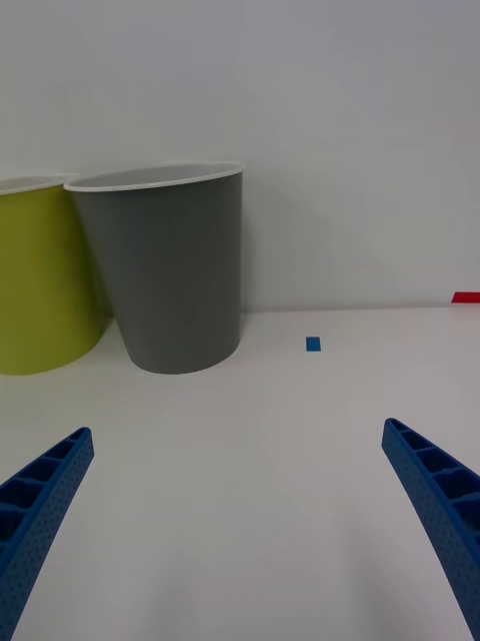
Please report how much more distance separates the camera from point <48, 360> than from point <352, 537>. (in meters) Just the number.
0.228
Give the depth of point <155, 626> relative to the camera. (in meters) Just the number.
0.241
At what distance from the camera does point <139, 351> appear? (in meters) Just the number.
0.488
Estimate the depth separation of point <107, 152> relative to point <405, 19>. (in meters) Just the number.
0.100
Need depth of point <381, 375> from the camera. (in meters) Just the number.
0.457
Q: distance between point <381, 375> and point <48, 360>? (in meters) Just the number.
0.419
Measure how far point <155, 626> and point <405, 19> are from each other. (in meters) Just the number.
0.624
